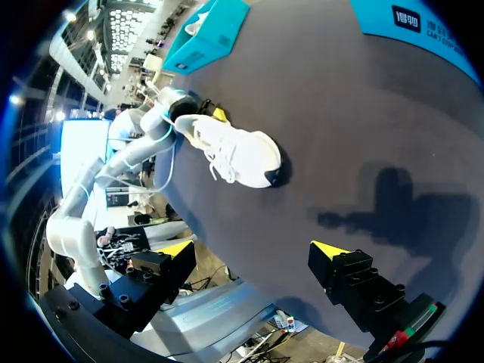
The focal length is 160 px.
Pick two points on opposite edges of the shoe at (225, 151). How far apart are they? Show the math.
Real span ≈ 9.5 cm
Edges: (219, 174), (232, 127)
Span in the image = sqrt((232 - 219)^2 + (174 - 127)^2) = 49 px
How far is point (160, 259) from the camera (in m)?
0.072
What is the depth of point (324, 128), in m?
0.238
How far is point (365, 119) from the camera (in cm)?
18.8
